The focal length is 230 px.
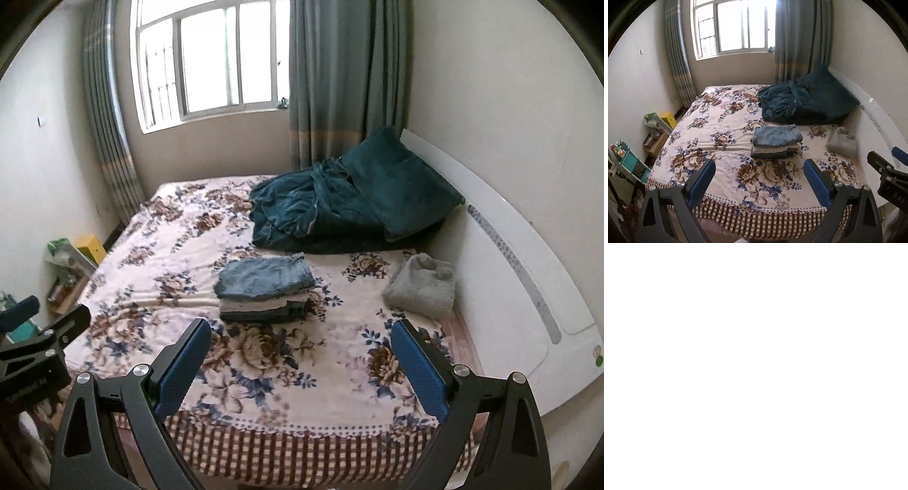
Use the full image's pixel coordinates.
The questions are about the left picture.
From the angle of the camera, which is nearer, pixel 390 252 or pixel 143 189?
pixel 390 252

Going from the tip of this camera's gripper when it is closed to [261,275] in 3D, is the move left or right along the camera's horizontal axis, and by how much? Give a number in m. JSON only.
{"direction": "left", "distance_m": 0.127}

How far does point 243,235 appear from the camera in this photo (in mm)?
1143

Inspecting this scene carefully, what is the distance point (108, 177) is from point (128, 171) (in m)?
0.269

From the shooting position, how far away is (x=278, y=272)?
30.05 inches

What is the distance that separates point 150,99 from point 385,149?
2119 millimetres

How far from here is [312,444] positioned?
0.479 meters

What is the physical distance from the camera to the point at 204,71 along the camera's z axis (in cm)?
136.5

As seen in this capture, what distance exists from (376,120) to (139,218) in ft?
6.081

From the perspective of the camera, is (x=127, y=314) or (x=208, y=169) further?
(x=208, y=169)

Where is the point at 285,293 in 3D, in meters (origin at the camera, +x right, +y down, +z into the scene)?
(-0.041, 0.110, 0.696)

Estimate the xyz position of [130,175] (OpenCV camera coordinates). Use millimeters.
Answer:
(-1601, -773, 1697)

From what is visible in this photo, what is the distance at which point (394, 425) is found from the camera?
502 millimetres

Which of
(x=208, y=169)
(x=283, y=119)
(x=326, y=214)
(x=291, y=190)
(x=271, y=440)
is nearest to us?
(x=271, y=440)

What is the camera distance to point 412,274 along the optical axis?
2.816 feet

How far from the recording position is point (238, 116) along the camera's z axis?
1.524 meters

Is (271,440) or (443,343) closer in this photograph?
(271,440)

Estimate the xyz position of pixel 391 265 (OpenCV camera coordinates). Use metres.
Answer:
(0.414, 0.043, 0.993)

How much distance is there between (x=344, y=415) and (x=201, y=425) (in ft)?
1.369

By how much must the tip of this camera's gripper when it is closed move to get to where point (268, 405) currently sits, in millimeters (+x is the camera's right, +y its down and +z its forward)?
(-90, 396, 439)

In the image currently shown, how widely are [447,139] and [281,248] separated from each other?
1.064m

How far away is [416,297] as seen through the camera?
786mm

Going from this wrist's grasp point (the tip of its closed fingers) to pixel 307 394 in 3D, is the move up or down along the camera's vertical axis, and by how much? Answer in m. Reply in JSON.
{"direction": "down", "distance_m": 0.368}

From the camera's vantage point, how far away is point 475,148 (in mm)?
740

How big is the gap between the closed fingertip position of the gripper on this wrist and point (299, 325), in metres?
0.688

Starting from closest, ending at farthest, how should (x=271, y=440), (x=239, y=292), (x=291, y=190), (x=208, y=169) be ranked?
1. (x=271, y=440)
2. (x=239, y=292)
3. (x=291, y=190)
4. (x=208, y=169)

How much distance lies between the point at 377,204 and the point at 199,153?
1522mm
